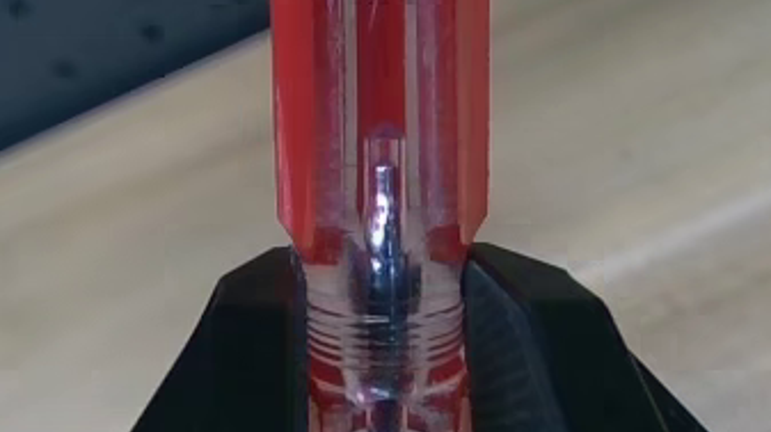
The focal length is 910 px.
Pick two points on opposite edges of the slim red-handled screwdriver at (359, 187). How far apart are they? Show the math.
Real size: about 2.2 cm
Edge pixels: (277, 187), (486, 187)
Apparent size = 486 - 277 = 209 px
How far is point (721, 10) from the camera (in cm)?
20.1
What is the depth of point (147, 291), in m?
0.216
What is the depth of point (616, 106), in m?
0.198
